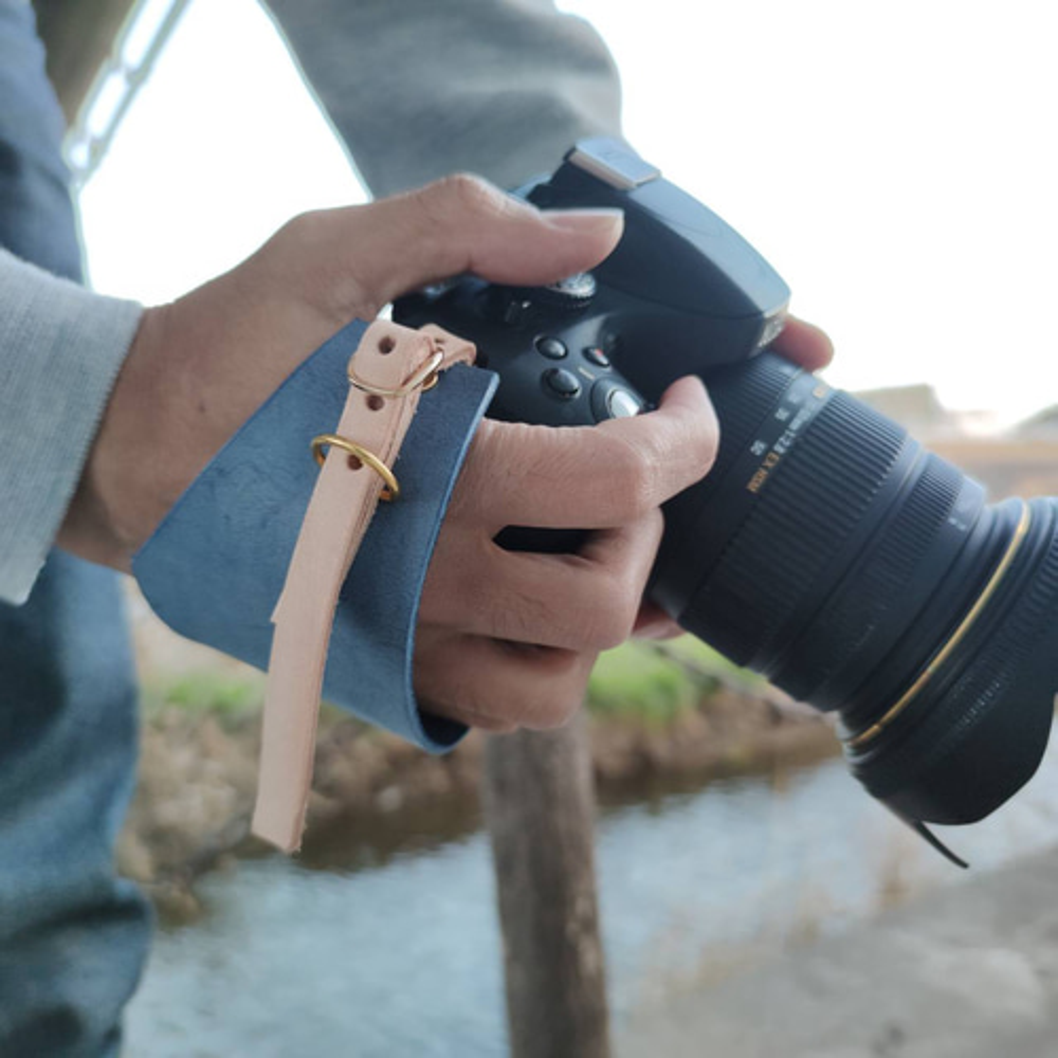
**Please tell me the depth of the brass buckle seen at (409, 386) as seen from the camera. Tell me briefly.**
Approximately 38.6 centimetres.

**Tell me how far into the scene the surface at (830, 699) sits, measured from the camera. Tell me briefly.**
Roughly 50.3 centimetres.

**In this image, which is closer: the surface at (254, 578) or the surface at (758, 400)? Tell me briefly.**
Looks like the surface at (254, 578).

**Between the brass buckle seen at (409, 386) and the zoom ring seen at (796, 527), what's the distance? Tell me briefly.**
14.7 centimetres

